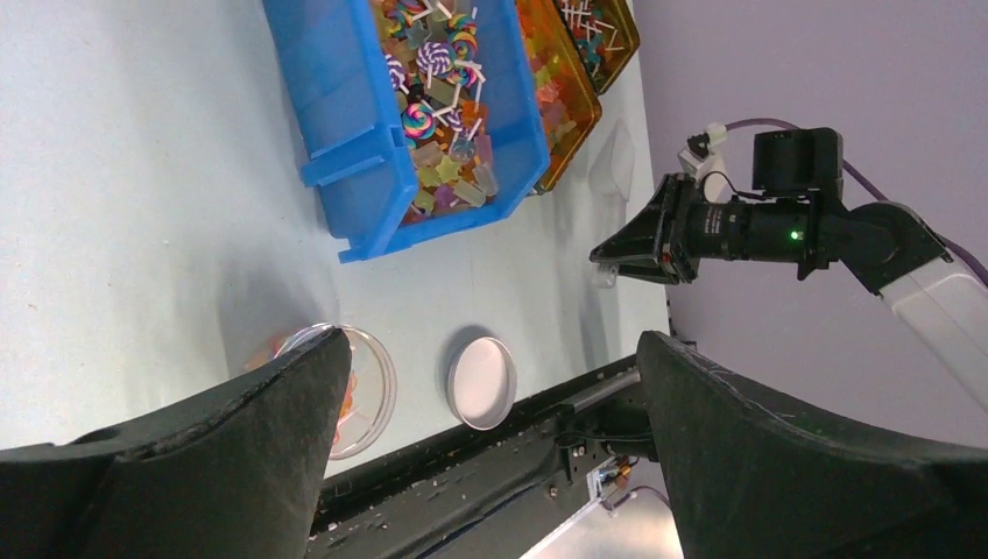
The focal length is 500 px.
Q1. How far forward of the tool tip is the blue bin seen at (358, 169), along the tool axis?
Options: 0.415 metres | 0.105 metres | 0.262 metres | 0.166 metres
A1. 0.166 metres

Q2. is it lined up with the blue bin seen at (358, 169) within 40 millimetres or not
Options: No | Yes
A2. No

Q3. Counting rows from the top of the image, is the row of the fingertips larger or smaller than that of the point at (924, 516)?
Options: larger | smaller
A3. smaller

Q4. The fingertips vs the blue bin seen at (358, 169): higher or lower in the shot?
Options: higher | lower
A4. lower

